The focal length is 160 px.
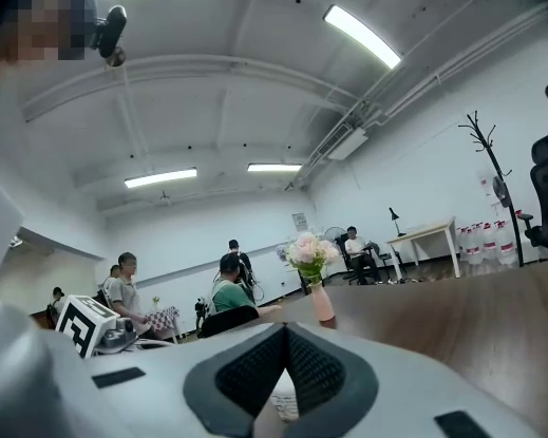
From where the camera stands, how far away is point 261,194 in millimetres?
4269

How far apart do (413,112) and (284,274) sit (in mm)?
4291

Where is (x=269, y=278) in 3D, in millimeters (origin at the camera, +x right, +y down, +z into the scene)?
(-115, 1394, 3614)

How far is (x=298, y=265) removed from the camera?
0.43 meters

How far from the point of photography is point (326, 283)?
370.9cm

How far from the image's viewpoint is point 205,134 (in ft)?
8.23

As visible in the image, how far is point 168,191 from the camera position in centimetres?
322.5

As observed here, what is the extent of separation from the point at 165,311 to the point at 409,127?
536.5cm

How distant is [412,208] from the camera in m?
2.25

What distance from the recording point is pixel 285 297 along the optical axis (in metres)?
3.57

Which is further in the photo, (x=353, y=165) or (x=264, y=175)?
(x=264, y=175)

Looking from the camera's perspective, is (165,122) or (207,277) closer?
(165,122)

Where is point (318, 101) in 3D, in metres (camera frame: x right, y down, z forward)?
(0.674, -1.936, 2.303)

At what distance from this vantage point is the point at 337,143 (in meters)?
2.84

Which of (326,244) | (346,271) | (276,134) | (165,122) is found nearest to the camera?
(326,244)

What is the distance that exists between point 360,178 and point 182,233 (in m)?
4.04

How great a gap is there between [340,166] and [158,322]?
5.00m
